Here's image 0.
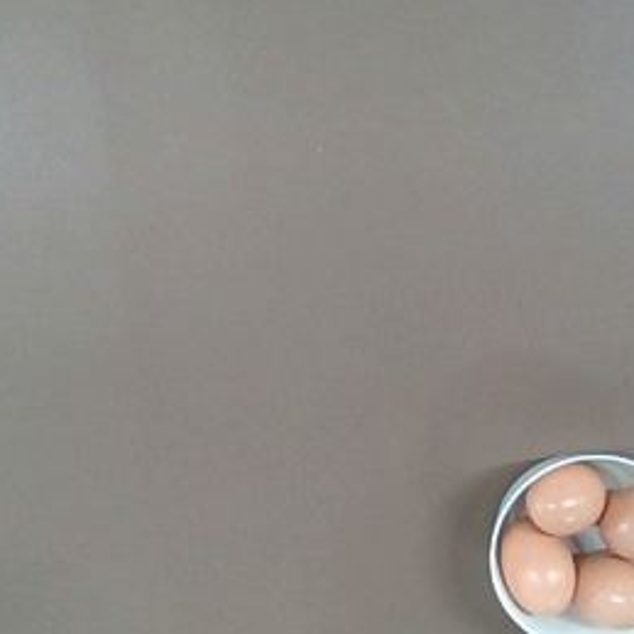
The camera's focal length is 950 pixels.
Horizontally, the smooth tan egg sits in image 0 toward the right.
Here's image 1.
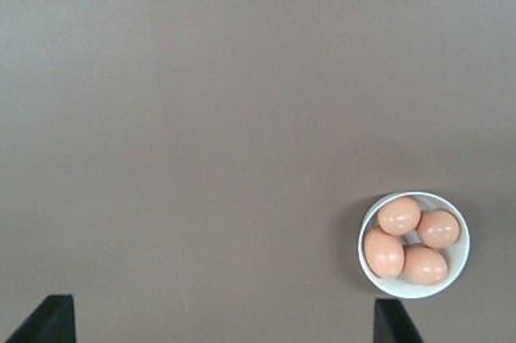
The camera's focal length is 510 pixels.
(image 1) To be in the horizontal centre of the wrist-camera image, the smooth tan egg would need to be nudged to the left.
